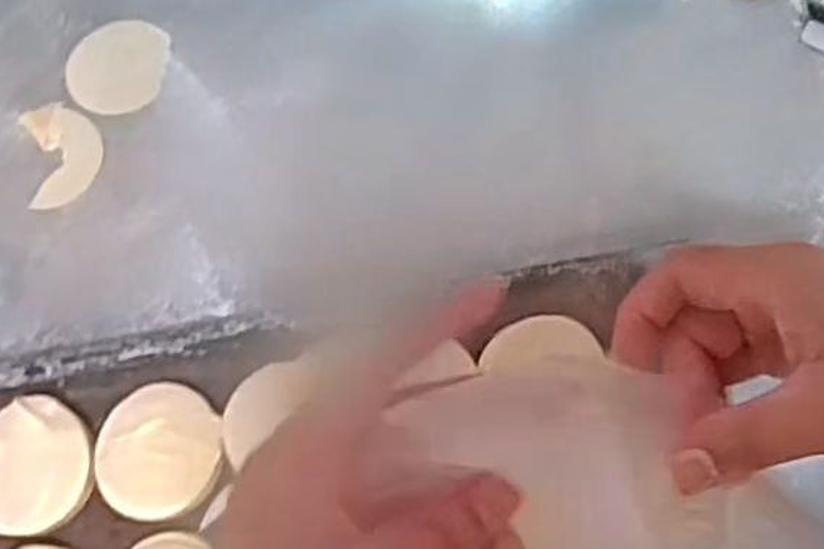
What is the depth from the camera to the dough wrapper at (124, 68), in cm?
78.4
